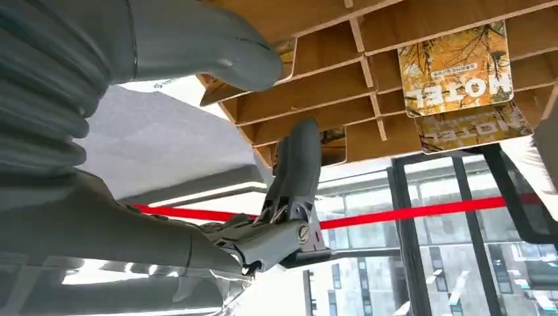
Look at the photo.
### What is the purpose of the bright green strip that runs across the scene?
The strip is red, not green; its purpose is unclear.

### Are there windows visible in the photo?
Yes, there are windows.

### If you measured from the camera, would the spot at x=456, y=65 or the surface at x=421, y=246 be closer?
The spot at x=456, y=65

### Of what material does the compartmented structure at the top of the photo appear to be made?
It appears to be wood.

